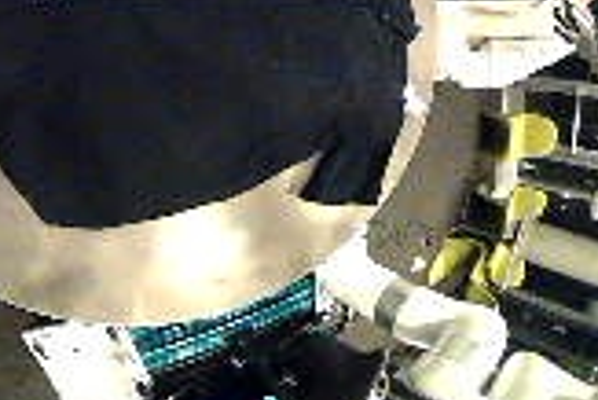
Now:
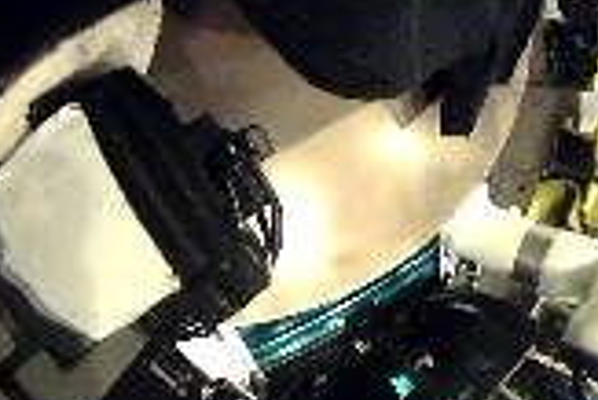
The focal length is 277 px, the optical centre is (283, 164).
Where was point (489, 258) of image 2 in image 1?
[357, 303]
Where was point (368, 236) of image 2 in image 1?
[241, 271]
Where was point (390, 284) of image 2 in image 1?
[269, 313]
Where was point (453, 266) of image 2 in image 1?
[328, 305]
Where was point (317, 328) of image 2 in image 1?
[200, 342]
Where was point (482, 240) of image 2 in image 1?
[350, 286]
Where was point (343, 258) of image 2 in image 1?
[218, 286]
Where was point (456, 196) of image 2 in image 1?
[326, 248]
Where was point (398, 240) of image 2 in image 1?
[268, 277]
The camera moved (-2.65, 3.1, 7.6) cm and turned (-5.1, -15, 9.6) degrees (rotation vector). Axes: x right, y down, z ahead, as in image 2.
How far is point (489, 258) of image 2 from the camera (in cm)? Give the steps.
Same point in image 1: (357, 303)
Lens distortion: too large to triangulate
Depth ~ 33.0 cm
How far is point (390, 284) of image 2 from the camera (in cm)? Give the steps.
Same point in image 1: (269, 313)
Lens distortion: too large to triangulate
Depth ~ 37.7 cm
